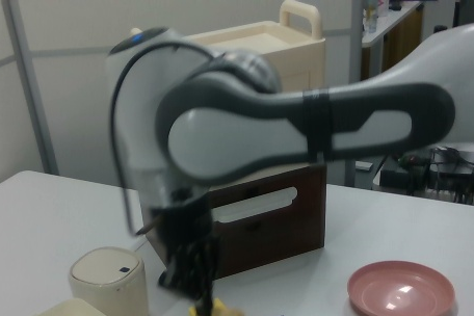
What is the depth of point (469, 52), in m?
0.540
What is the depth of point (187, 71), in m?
0.648
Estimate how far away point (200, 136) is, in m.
0.557
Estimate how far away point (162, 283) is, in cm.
75.4
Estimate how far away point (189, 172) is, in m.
0.583
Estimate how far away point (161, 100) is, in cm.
65.1
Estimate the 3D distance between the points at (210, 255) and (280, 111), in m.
0.288
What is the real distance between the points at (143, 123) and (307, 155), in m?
0.189
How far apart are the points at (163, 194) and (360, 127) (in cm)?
24.4
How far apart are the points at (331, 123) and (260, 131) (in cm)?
6.1
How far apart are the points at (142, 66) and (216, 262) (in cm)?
28.5
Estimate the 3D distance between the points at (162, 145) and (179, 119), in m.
0.034
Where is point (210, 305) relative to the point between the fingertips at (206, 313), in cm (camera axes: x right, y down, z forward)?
0.5, -1.2, -0.9
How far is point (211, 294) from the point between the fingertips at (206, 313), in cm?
3.0
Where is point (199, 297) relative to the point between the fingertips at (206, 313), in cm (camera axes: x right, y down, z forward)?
-0.9, -2.3, -3.3
